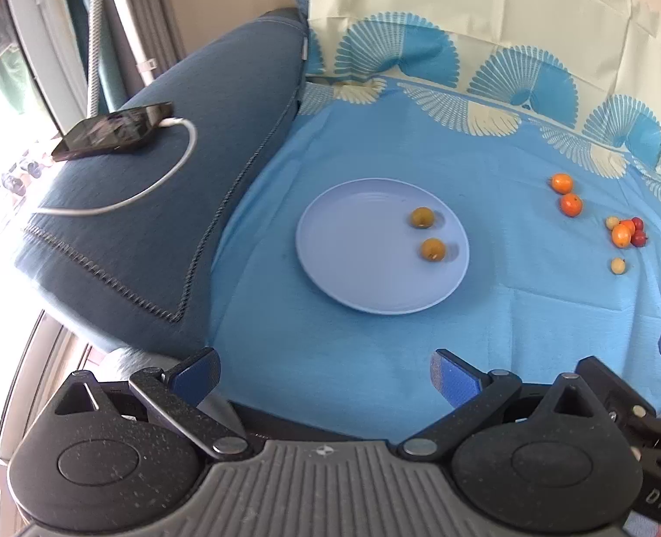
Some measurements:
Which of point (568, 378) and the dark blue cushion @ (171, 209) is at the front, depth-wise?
Point (568, 378), it seems.
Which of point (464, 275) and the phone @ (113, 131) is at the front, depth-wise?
The phone @ (113, 131), it seems.
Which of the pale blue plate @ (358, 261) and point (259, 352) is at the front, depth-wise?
Point (259, 352), it seems.
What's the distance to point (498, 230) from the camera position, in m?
I'd say 0.380 metres.
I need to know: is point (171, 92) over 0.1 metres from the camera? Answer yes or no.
yes
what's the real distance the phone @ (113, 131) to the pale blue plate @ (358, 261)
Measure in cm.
roughly 30.4 centimetres
